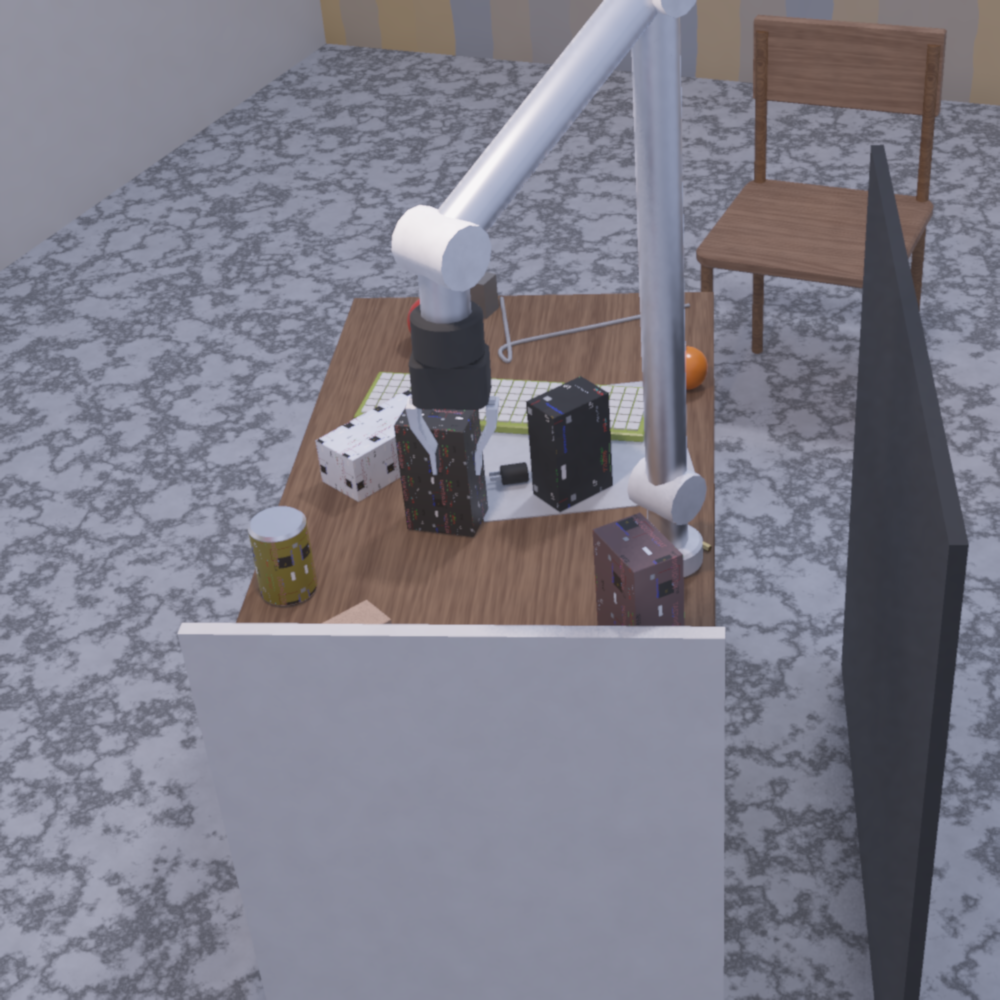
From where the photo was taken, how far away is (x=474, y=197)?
161.3cm

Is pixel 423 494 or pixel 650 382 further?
pixel 423 494

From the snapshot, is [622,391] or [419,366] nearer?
[419,366]

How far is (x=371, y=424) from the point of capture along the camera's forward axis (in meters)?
2.32

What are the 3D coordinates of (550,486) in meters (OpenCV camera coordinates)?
(0.068, -0.018, 2.223)

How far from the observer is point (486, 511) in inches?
88.29

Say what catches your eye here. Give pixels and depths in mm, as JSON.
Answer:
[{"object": "box", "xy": [637, 575], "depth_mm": 1836}]

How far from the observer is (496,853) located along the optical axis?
6.750 feet

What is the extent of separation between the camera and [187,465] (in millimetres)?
3905

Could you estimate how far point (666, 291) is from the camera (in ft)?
6.16

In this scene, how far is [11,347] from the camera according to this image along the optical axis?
14.603 ft

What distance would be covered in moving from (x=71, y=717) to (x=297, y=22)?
11.702 feet

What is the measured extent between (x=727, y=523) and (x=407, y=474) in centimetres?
151.5

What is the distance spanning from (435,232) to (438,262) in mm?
31

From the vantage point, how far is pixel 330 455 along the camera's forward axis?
229.0cm

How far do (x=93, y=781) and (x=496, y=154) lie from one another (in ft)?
5.98

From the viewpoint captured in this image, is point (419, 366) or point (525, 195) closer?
point (419, 366)

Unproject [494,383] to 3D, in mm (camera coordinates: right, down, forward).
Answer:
(-8, -176, 2489)
